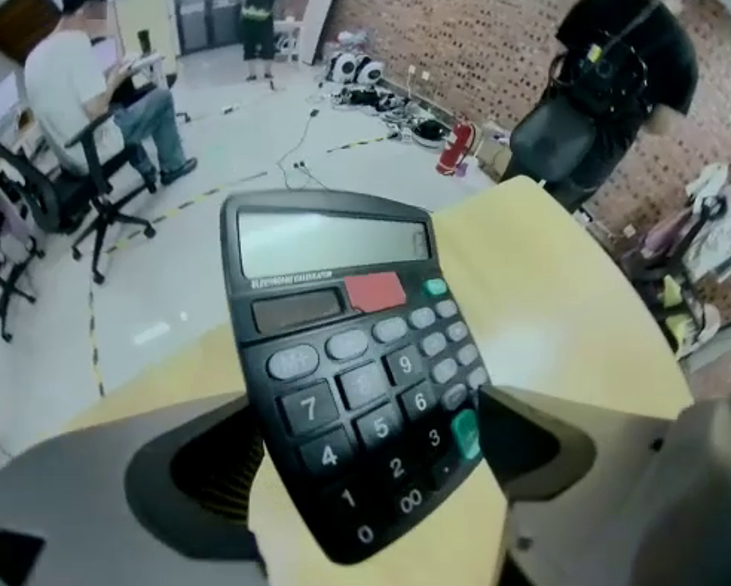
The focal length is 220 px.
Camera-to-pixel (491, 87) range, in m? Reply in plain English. 1.50 metres, roughly.
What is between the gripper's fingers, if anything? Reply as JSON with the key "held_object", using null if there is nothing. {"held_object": "calculator"}
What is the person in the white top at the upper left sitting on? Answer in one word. Chair
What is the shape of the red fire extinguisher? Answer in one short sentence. The fire extinguisher is roughly a cylinder.
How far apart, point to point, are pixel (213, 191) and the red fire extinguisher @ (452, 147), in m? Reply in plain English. ~1.59 metres
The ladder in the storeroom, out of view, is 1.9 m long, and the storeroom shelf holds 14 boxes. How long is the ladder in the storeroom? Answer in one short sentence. The ladder is 1.9 m long.
